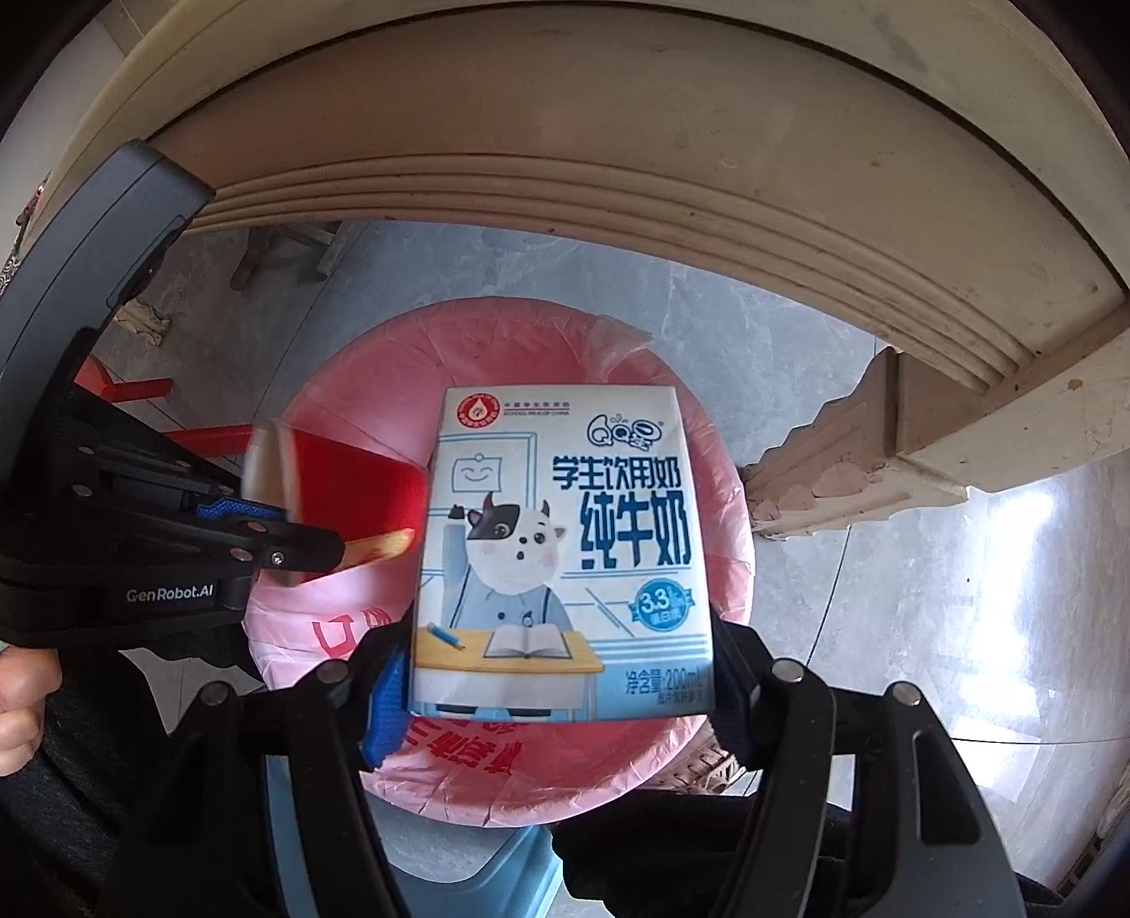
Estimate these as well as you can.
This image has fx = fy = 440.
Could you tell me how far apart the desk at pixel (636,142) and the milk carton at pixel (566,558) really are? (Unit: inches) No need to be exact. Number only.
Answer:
4
